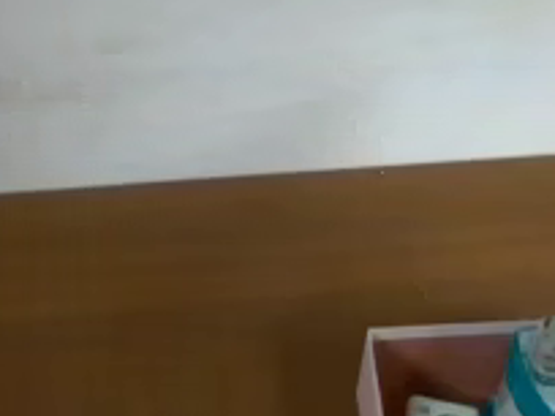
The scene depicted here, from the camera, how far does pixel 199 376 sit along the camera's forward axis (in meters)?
0.733

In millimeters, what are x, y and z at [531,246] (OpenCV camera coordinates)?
(240, 36, 827)

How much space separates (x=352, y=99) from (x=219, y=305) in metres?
0.230

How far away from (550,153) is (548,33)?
0.512 ft

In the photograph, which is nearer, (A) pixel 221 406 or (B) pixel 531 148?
(A) pixel 221 406

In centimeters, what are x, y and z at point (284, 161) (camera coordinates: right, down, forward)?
(0.7, -4.6, 88.0)

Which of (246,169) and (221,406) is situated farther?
(246,169)

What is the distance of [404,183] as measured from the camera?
0.881 metres

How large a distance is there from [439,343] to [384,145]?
10.62 inches

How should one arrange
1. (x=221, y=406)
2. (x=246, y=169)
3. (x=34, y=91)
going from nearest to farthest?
(x=221, y=406) → (x=34, y=91) → (x=246, y=169)

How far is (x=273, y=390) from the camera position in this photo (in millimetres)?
725

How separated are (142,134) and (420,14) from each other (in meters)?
0.279

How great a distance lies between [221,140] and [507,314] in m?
0.311

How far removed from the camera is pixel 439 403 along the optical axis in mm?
680

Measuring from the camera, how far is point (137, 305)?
2.557 ft

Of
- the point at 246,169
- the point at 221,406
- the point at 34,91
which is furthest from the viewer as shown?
the point at 246,169

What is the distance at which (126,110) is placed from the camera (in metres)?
0.816

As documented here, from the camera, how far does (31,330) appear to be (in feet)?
2.505

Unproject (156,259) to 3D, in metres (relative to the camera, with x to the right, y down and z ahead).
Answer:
(-0.110, 0.047, 0.815)

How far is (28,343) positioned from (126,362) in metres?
0.087

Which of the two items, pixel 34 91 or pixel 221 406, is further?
pixel 34 91

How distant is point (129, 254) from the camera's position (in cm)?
82.0

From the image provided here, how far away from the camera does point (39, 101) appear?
799mm
